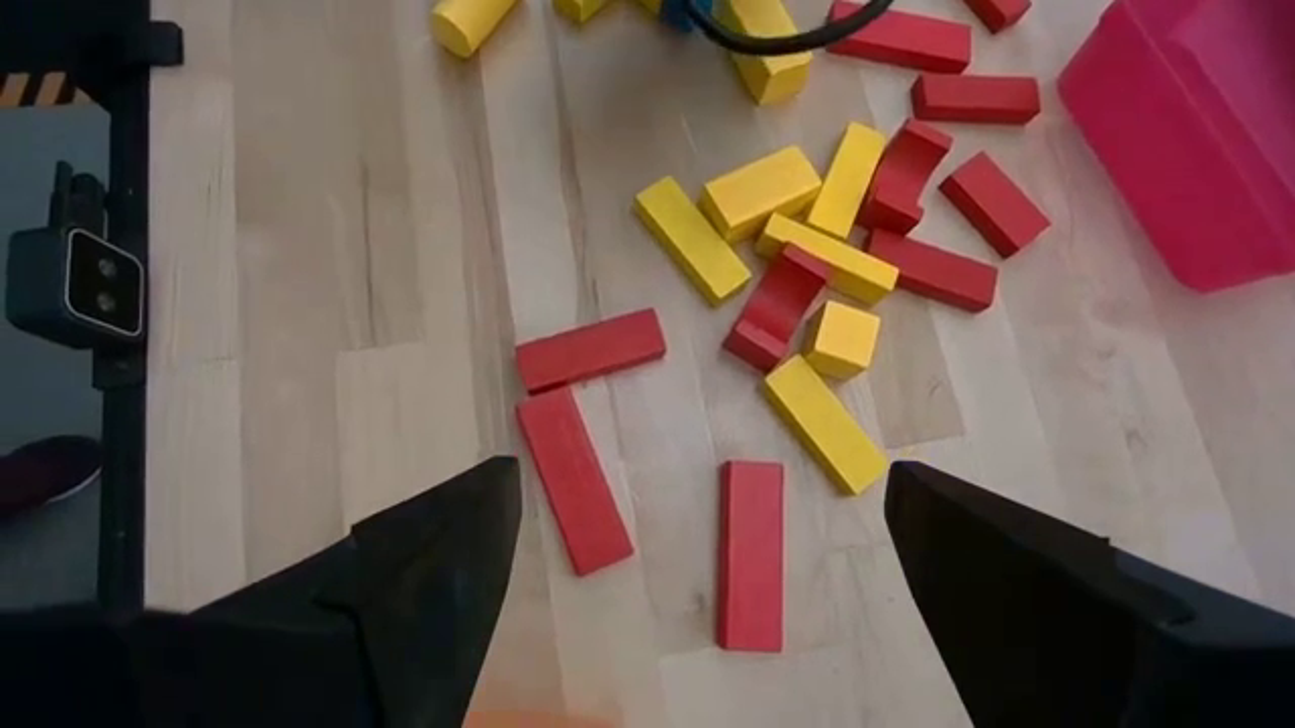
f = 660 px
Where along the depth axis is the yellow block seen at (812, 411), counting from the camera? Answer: The yellow block seen at (812, 411) sits about 13.4 in away.
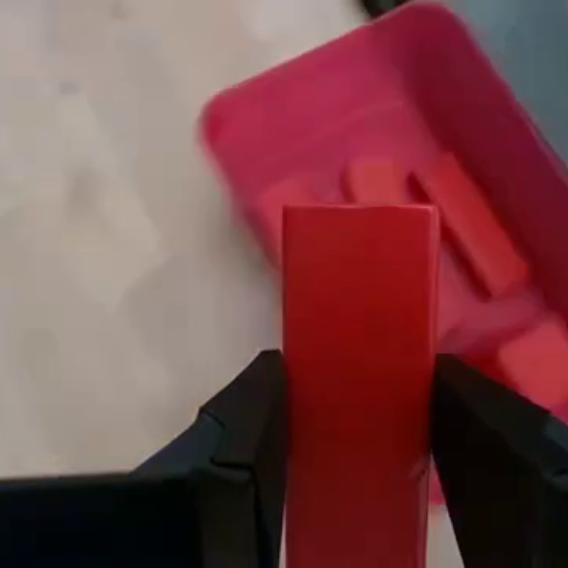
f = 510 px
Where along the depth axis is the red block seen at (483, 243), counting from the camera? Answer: The red block seen at (483, 243) sits about 10.0 in away.
